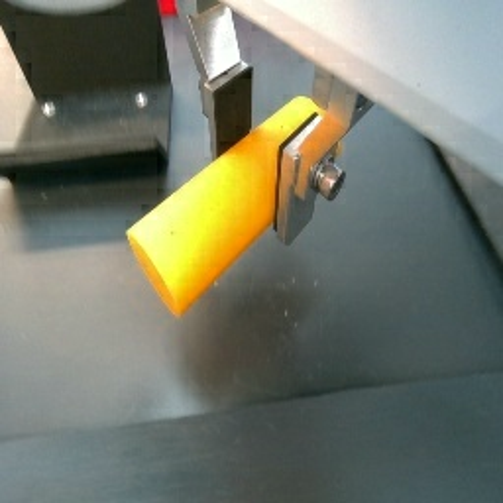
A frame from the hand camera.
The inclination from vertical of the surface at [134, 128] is 89 degrees.
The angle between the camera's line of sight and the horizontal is 54 degrees.
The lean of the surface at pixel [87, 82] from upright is 1 degree.
